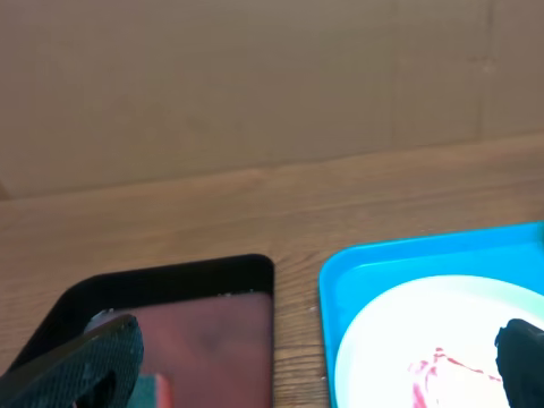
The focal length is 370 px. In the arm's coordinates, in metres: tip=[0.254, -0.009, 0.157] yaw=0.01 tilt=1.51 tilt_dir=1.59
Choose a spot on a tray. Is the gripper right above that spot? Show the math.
Tray: at (348, 272)
Spot straight below the gripper: below the image
Gap right in the image ≈ 0.011 m
Gap up in the image ≈ 0.218 m
Image right, in the arm's axes = (cos(yaw), sin(yaw)) = (cos(0.01), sin(0.01)) = (1.000, 0.010)
Image up, in the arm's axes = (-sin(yaw), cos(yaw)) = (-0.010, 1.000)
Move = gap right × image right + gap up × image up = 0.011 × (1.000, 0.010) + 0.218 × (-0.010, 1.000) = (0.009, 0.218) m
Goal = tip + move = (0.254, -0.009) + (0.009, 0.218) = (0.263, 0.209) m
Distance to move = √(0.009² + 0.218²) = 0.218 m
Lined up (within 0.02 m)? 0.218 ≥ 0.02, so no
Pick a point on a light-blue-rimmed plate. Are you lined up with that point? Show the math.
Light-blue-rimmed plate: at (410, 330)
Spot straight below the gripper: below the image
Gap right in the image ≈ 0.057 m
Gap up in the image ≈ 0.139 m
Image right, in the arm's axes = (cos(yaw), sin(yaw)) = (cos(0.01), sin(0.01)) = (1.000, 0.010)
Image up, in the arm's axes = (-sin(yaw), cos(yaw)) = (-0.010, 1.000)
Move = gap right × image right + gap up × image up = 0.057 × (1.000, 0.010) + 0.139 × (-0.010, 1.000) = (0.056, 0.140) m
Goal = tip + move = (0.254, -0.009) + (0.056, 0.140) = (0.310, 0.131) m
Distance to move = √(0.056² + 0.140²) = 0.151 m
Lined up (within 0.02 m)? 0.151 ≥ 0.02, so no
